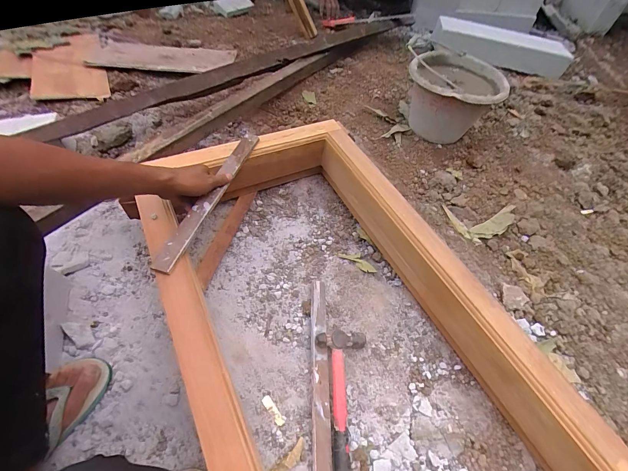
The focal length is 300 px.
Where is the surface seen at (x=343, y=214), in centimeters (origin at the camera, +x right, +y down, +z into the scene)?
(7.9, -5.7, 80.9)

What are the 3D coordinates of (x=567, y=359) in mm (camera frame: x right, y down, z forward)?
(518, 253, 613)

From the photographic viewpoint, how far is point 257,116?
992mm

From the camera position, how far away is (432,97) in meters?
0.87

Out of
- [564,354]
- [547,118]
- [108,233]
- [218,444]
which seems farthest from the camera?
[547,118]

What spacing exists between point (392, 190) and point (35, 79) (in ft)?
4.06

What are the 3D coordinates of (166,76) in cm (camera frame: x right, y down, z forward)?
(-53.2, -57.5, 108.3)

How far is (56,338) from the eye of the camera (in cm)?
57.5

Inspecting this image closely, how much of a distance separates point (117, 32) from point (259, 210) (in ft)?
3.35

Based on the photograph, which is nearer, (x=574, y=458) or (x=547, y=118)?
(x=574, y=458)

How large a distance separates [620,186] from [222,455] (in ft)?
4.14

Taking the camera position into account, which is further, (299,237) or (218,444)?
(299,237)

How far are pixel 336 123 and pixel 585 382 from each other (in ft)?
2.52

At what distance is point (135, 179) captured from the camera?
445mm

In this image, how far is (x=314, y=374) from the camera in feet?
1.82

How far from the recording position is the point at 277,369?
1.920 feet

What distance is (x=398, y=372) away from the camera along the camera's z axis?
580 millimetres

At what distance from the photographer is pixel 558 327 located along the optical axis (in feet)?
2.16

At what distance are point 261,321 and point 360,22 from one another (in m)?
1.60

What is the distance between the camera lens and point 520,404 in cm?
47.3

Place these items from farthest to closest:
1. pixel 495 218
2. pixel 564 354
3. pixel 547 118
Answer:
pixel 547 118, pixel 495 218, pixel 564 354

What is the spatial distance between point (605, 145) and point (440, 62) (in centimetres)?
67.6

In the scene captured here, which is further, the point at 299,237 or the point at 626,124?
the point at 626,124
